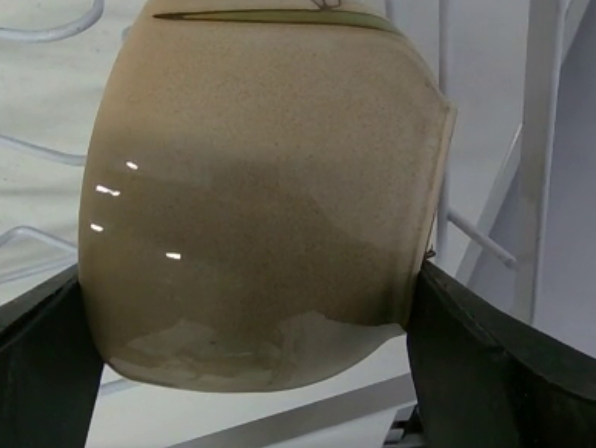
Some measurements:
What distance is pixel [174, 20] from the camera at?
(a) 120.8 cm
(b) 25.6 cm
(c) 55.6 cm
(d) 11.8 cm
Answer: d
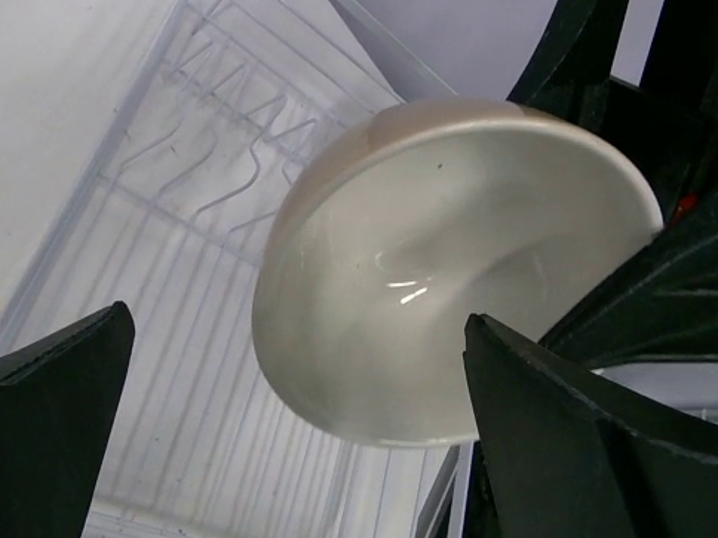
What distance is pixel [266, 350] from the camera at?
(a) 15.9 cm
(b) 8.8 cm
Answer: a
